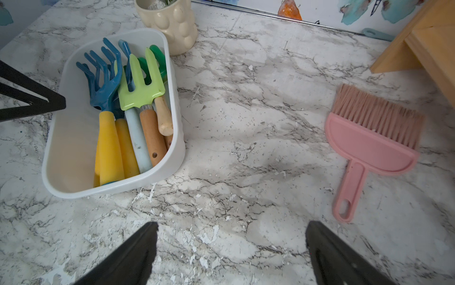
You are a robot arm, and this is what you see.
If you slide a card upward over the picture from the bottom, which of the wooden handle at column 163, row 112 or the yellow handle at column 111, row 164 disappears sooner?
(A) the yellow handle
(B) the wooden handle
A
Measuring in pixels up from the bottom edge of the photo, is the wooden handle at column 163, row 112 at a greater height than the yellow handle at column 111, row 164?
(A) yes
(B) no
A
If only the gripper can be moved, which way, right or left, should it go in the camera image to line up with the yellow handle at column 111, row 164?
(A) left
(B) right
A
